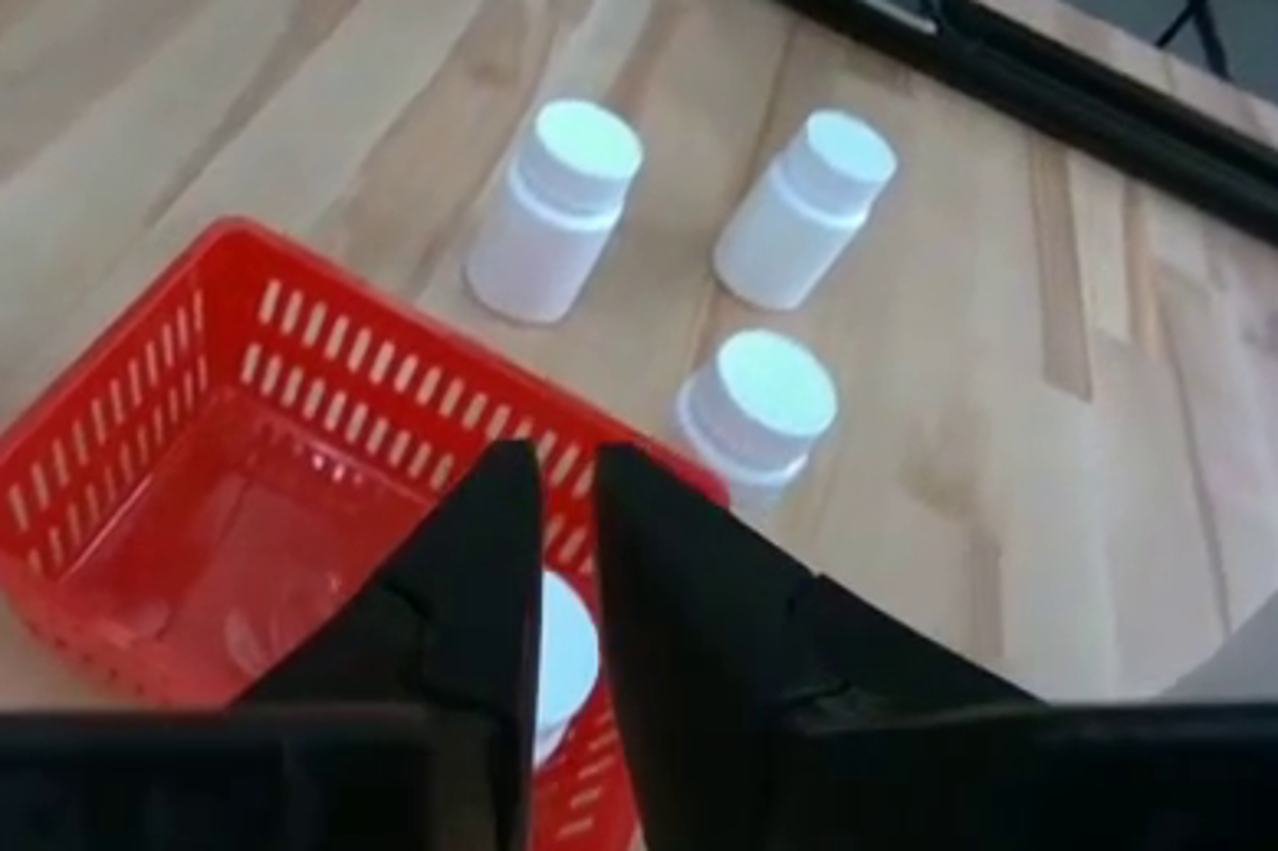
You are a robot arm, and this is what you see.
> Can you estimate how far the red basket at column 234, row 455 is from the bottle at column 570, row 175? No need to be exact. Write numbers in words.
thirteen centimetres
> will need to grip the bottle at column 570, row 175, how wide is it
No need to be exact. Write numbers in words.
four centimetres
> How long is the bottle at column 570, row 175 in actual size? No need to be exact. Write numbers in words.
eight centimetres
